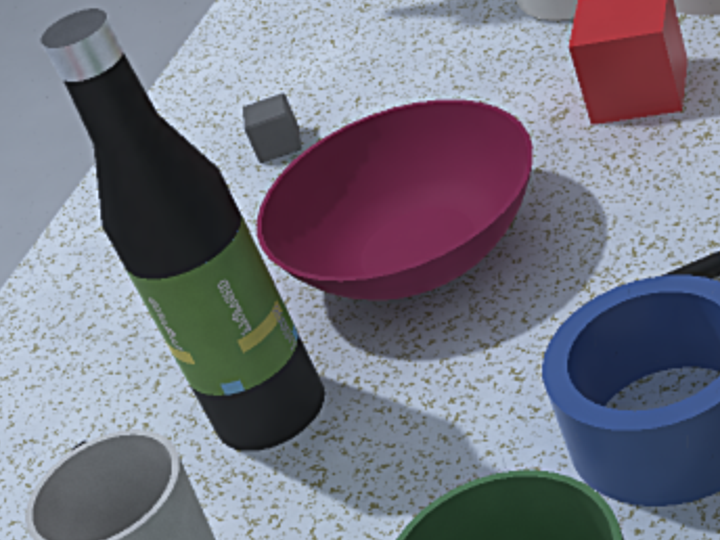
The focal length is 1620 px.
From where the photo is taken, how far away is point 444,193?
92.8 cm

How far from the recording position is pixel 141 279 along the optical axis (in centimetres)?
75.9

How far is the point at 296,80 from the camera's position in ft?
3.61

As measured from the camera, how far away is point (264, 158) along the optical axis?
3.371ft

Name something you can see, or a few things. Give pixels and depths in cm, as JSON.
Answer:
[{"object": "cube", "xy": [271, 128], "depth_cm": 101.6}, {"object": "bowl", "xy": [398, 199], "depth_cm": 93.6}, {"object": "block", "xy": [628, 53], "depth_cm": 90.6}]

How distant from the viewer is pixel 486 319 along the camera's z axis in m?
0.84

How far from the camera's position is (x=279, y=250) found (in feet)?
2.90

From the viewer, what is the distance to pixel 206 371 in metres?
0.79

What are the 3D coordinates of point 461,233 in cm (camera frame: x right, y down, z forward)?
(5.6, -2.0, 89.6)

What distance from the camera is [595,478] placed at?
709 millimetres
